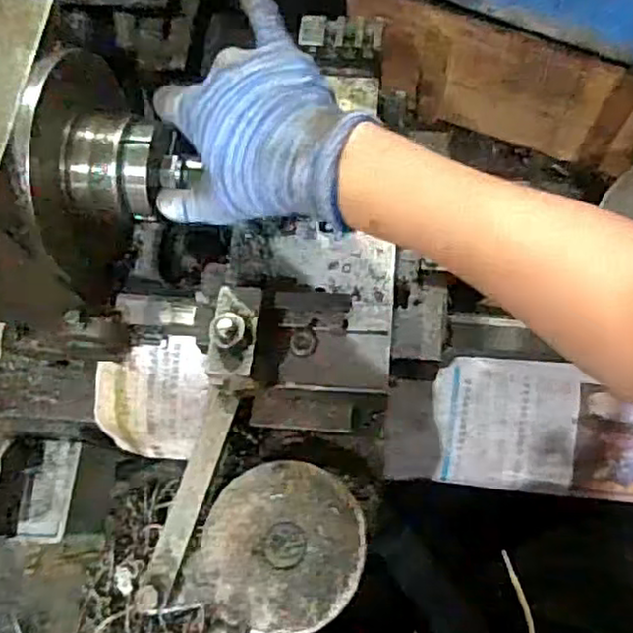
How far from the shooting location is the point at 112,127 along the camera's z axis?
17.14 inches

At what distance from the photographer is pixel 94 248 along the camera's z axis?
1.709 ft

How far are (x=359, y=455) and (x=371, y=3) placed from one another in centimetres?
38.9

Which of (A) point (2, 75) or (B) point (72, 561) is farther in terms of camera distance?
(B) point (72, 561)

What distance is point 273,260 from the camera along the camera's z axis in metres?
0.458

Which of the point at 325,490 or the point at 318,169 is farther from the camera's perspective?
the point at 325,490

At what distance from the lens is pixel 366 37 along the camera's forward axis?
0.543 m

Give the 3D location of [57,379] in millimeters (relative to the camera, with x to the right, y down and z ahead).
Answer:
(-245, 58, 671)

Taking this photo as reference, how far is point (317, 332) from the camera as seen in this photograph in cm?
43.5

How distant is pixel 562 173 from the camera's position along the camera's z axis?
26.94 inches

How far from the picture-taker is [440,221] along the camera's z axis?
309 mm

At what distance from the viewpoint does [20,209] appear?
0.406m

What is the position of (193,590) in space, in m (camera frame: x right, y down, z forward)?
(-0.073, 0.163, 0.427)

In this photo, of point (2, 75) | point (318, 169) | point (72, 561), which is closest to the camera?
point (318, 169)

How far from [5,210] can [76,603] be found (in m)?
1.047

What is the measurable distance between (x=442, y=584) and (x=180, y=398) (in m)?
0.276

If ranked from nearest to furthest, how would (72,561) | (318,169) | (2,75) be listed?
(318,169)
(2,75)
(72,561)

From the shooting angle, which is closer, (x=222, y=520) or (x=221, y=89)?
(x=221, y=89)

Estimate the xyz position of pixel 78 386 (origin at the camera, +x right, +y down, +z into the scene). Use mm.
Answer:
(-227, 65, 675)

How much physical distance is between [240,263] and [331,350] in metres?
0.087

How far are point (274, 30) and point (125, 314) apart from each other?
26.2 cm

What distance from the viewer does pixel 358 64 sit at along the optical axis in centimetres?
55.0

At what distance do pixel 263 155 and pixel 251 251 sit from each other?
127 mm
